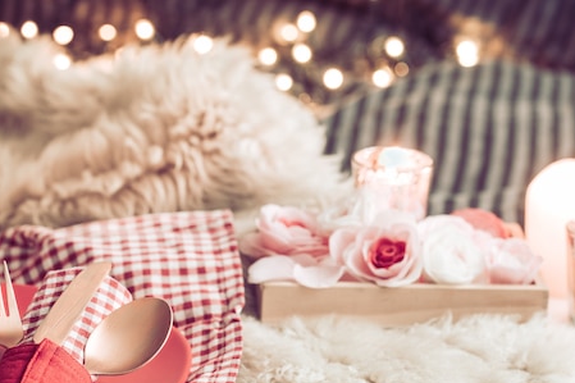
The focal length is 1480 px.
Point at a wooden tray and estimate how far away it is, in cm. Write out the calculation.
Position in the image: (401, 300)
Edge pixels: (258, 302), (547, 295)
Apparent size = √((547 − 258)² + (302 − 295)²) = 289 px
Physical size ≈ 26.3 cm
Distance from the camera = focal length × physical size / apparent size = 1480 × 26.3 / 289 = 134.7 cm
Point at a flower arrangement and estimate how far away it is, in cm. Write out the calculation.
Position in the image: (386, 250)
Edge pixels: (240, 245), (539, 258)
Apparent size = √((539 − 240)² + (258 − 245)²) = 299 px
Physical size ≈ 27.5 cm
Distance from the camera = focal length × physical size / apparent size = 1480 × 27.5 / 299 = 136.1 cm
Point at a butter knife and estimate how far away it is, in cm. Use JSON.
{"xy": [42, 331], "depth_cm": 116.2}
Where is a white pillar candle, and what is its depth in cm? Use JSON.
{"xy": [573, 204], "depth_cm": 143.5}
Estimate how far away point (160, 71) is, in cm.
158.7
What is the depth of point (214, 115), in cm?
155.0
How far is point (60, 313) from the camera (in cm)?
118.2
